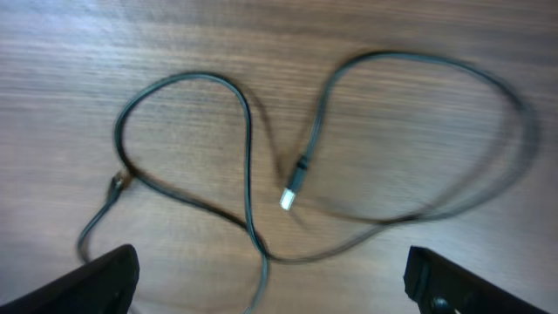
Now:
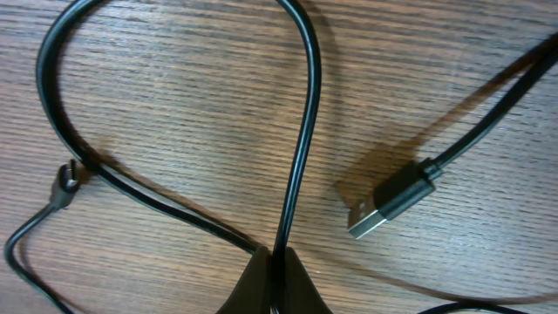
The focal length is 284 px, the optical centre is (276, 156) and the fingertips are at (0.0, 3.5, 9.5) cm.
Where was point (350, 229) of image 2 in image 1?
[280, 207]
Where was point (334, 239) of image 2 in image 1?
[275, 217]
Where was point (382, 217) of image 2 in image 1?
[292, 193]
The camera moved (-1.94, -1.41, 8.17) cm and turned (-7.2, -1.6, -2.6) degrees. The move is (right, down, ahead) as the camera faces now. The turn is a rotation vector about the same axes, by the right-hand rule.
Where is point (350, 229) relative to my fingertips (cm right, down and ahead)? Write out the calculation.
Match in image 1: (280, 207)
Lens distortion: small
With the camera's turn undone = (280, 207) rotated by (7.2, 1.6, 2.6) degrees = (286, 171)
Shift in x = 286 − 350 = -64 px
Pixels from centre = 286 − 276 = 10 px
Depth = (focal length × move right − pixels from centre × move ahead) ÷ shift = (284 × (-1.94) − 10 × 8.17) ÷ (-64) = (-550.96 − 81.7) ÷ (-64) = -632.66 ÷ (-64) = 9.9 cm
Right of the camera = (x − centre x) × depth ÷ focal length = (350 − 276) × 9.9 ÷ 284 = 2.6 cm
Down from the camera = (y − centre y) × depth ÷ focal length = (229 − 156) × 9.9 ÷ 284 = 2.5 cm
From the fingertips = (right, down, depth) − fingertips = (2.6, 2.5, 9.9) − (0.0, 3.5, 9.5) = (2.6, -1.0, 0.4) cm
Would closing now pinch that exact spot? maybe
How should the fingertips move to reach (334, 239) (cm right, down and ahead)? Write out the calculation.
Match in image 1: (275, 217)
Lens distortion: small
With the camera's turn undone = (275, 217) rotated by (7.2, 1.6, 2.6) degrees = (281, 181)
Shift in y = 181 − 239 = -58 px
Pixels from centre = 181 − 156 = 25 px
Depth = (focal length × move down − pixels from centre × move ahead) ÷ shift = (284 × (-1.41) − 25 × 8.17) ÷ (-58) = (-400.44 − 204.25) ÷ (-58) = -604.69 ÷ (-58) = 10.4 cm
Right of the camera = (x − centre x) × depth ÷ focal length = (334 − 276) × 10.4 ÷ 284 = 2.1 cm
Down from the camera = (y − centre y) × depth ÷ focal length = (239 − 156) × 10.4 ÷ 284 = 3.0 cm
From the fingertips = (right, down, depth) − fingertips = (2.1, 3.0, 10.4) − (0.0, 3.5, 9.5) = (2.1, -0.5, 0.9) cm
Would closing now pinch that exact spot? maybe
